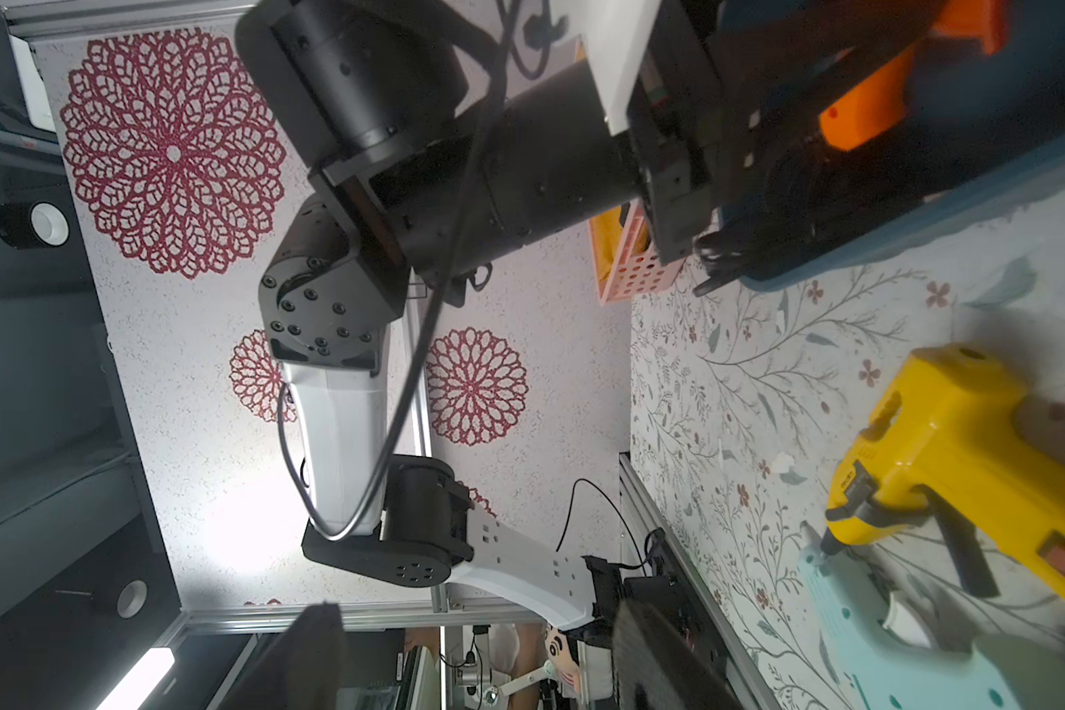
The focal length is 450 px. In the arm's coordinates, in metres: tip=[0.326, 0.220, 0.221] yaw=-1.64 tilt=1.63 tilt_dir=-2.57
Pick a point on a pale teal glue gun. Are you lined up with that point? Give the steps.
Pale teal glue gun: at (1004, 692)
Spot straight below the gripper: right of the image
Error right in the image ≈ 0.105 m (as if seen from straight overhead; perspective puts the point's pixel left of the landing spot)
Error up in the image ≈ 0.018 m
Image right, in the arm's axes = (cos(yaw), sin(yaw)) = (cos(-1.64), sin(-1.64)) = (-0.069, -0.998)
Image up, in the arm's axes = (-sin(yaw), cos(yaw)) = (0.998, -0.069)
Move = error right × image right + error up × image up = 0.105 × (-0.069, -0.998) + 0.018 × (0.998, -0.069) = (0.011, -0.106) m
Target = tip + move = (0.326, 0.220) + (0.011, -0.106) = (0.337, 0.114) m
Length of the move = √(0.011² + (-0.106)²) = 0.107 m
Lined up (within 0.02 m)? 0.107 ≥ 0.02, so no
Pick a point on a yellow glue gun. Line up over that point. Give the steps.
Yellow glue gun: at (940, 460)
Spot straight below the gripper: right of the image
Error right in the image ≈ 0.089 m (as if seen from straight overhead; perspective puts the point's pixel left of the landing spot)
Error up in the image ≈ -0.057 m
Image right, in the arm's axes = (cos(yaw), sin(yaw)) = (cos(-1.64), sin(-1.64)) = (-0.069, -0.998)
Image up, in the arm's axes = (-sin(yaw), cos(yaw)) = (0.998, -0.069)
Move = error right × image right + error up × image up = 0.089 × (-0.069, -0.998) + (-0.057) × (0.998, -0.069) = (-0.063, -0.085) m
Target = tip + move = (0.326, 0.220) + (-0.063, -0.085) = (0.263, 0.135) m
Length of the move = √((-0.063)² + (-0.085)²) = 0.106 m
Lined up before moving (within 0.02 m)? 0.106 ≥ 0.02, so no
